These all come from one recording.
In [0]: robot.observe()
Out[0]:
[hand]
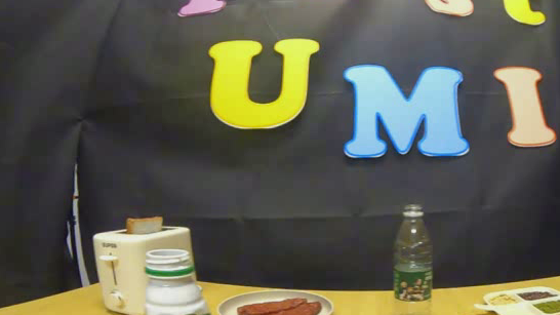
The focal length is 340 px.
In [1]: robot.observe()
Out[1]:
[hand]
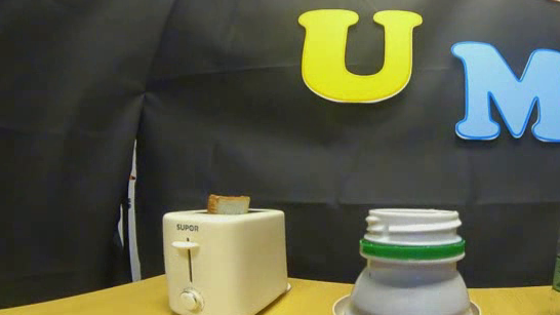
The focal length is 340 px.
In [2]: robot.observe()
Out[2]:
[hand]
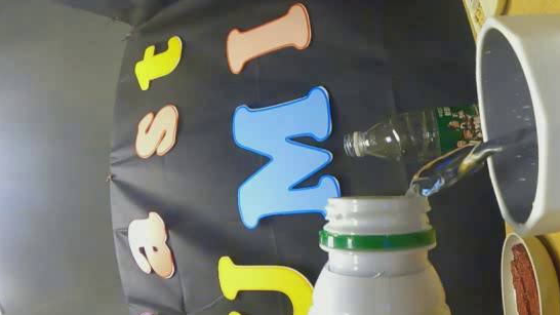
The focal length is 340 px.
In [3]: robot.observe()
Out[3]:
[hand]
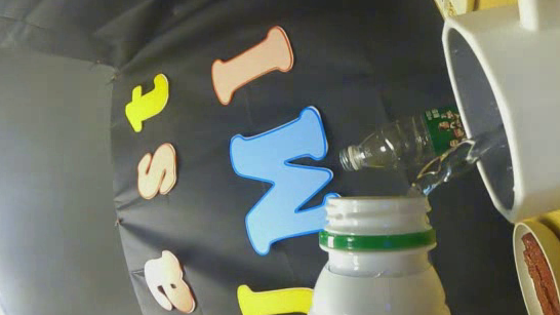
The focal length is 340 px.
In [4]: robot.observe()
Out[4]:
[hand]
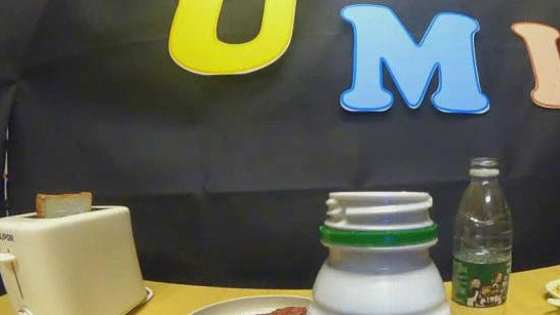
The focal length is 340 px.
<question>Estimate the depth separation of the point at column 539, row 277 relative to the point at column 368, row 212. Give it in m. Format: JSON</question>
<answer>{"value_m": 0.315}</answer>
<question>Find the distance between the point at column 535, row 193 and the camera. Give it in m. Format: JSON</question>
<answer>{"value_m": 0.626}</answer>
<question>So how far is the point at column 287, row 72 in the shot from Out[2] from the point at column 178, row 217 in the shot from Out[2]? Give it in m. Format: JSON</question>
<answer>{"value_m": 0.589}</answer>
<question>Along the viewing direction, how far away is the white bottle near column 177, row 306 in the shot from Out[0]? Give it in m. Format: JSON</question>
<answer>{"value_m": 0.227}</answer>
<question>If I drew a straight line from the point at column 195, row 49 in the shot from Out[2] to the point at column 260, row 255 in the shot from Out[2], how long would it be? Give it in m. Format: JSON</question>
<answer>{"value_m": 0.809}</answer>
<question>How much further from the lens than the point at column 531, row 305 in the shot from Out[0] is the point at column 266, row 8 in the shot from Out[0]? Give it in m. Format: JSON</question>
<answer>{"value_m": 0.628}</answer>
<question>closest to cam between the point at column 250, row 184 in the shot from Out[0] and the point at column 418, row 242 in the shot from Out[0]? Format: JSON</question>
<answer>{"value": "point at column 418, row 242 in the shot from Out[0]"}</answer>
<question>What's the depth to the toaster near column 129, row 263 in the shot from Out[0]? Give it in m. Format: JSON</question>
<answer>{"value_m": 0.485}</answer>
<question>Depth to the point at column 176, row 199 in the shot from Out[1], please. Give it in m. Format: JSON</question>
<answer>{"value_m": 0.858}</answer>
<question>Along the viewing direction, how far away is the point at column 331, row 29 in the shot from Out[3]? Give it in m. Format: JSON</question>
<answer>{"value_m": 0.881}</answer>
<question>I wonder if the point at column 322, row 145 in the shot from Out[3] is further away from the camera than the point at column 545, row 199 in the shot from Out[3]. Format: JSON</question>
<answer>{"value": true}</answer>
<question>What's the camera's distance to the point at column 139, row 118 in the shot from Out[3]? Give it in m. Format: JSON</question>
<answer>{"value_m": 1.261}</answer>
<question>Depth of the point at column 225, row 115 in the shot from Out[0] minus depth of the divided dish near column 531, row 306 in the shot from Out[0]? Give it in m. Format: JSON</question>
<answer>{"value_m": 0.566}</answer>
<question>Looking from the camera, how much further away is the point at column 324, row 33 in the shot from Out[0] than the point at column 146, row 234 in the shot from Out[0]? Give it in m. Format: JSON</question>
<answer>{"value_m": 0.417}</answer>
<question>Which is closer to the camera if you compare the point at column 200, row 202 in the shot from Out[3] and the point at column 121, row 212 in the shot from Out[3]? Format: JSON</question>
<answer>{"value": "point at column 200, row 202 in the shot from Out[3]"}</answer>
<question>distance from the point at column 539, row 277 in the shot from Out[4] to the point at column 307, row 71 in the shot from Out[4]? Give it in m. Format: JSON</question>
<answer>{"value_m": 0.644}</answer>
